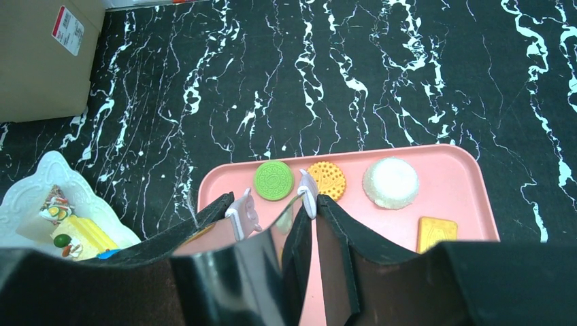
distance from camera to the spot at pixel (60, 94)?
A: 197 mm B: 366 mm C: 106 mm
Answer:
B
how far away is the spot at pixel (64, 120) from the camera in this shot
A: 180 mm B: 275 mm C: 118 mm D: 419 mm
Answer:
D
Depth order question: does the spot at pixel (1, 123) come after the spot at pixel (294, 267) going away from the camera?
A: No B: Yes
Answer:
B
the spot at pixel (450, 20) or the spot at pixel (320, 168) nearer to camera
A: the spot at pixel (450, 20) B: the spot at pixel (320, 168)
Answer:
B
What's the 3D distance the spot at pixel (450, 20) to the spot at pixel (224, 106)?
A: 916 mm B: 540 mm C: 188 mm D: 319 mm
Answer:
D
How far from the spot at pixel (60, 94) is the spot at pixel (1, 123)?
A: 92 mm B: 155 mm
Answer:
B
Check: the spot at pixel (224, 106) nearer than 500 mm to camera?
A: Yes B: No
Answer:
A
